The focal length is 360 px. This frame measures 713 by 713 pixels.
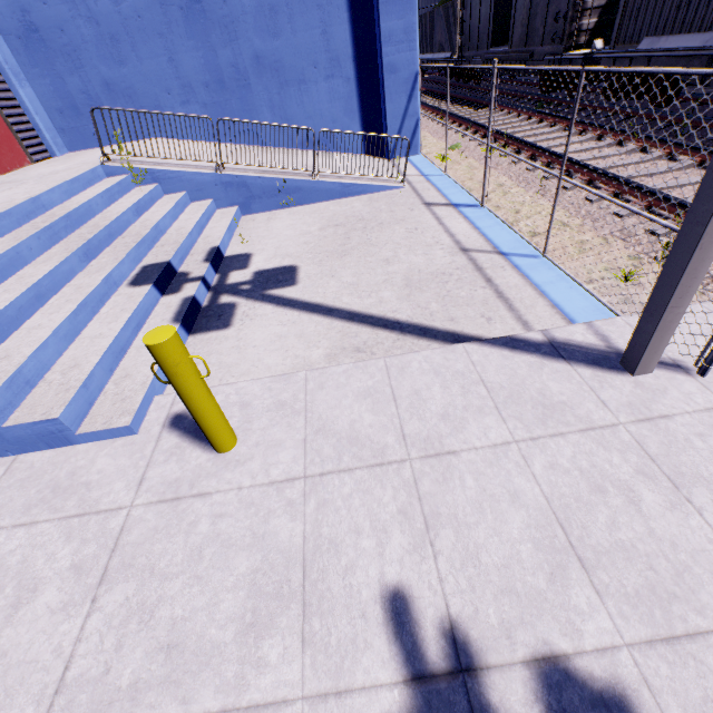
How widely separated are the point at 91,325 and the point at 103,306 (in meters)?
0.45

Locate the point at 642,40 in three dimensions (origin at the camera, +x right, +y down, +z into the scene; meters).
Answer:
(7.73, -8.55, 9.65)

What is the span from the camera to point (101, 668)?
2.00 meters

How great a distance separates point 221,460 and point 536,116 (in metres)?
14.0

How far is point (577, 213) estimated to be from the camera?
606 centimetres

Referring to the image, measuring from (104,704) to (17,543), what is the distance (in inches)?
59.0

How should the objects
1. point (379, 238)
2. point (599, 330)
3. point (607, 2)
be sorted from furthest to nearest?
point (607, 2), point (379, 238), point (599, 330)

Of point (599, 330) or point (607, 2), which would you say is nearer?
point (599, 330)

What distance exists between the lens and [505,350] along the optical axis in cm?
353

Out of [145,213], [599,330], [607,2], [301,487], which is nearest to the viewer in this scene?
[301,487]

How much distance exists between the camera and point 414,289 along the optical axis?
484 centimetres

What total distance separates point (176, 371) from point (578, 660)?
9.18ft

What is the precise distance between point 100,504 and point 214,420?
1.12 metres

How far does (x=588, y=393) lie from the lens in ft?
9.81

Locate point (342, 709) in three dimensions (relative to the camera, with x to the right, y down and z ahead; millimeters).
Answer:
(-68, 1726, 1745)

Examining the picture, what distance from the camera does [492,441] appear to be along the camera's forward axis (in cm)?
277

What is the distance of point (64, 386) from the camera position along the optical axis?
3.44 metres

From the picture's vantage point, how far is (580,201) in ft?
20.8

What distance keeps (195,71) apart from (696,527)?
12.8 meters

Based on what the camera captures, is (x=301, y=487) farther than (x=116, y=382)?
No

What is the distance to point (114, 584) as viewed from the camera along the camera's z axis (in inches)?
92.1

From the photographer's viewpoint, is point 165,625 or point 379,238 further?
point 379,238

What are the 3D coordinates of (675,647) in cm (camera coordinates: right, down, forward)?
(157, 143, 175)
